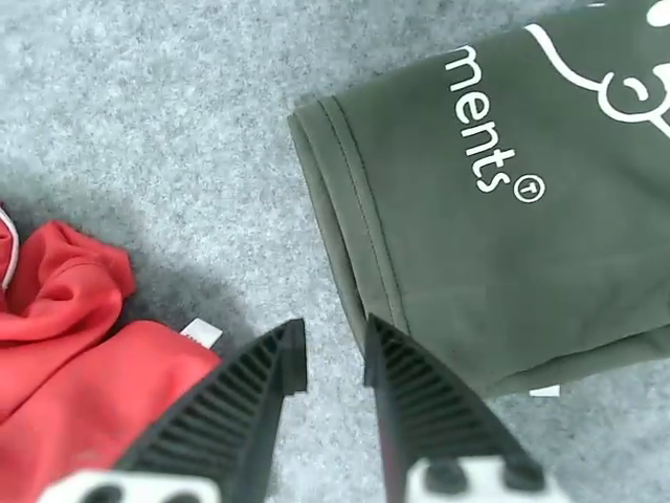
camera range to the crumpled red shirt at pixel <73, 356> ... 188 millimeters.
the surface at <118, 309> distance from lens ... 206 millimeters.
camera depth of the surface at <255, 243> ... 227 millimeters.
